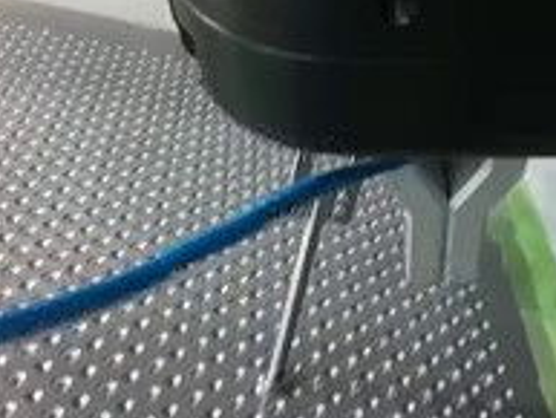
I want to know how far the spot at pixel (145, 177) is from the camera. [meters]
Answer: About 0.595 meters from the camera.
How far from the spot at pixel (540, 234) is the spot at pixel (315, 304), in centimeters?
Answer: I'd say 21.8 centimeters.
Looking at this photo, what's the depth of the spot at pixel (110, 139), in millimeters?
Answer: 630 millimeters or so.
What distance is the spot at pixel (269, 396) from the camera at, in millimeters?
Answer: The camera is 437 millimeters from the spot at pixel (269, 396).
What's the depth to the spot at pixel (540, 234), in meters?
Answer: 0.636 meters, roughly.
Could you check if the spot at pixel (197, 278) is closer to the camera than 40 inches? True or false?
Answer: true
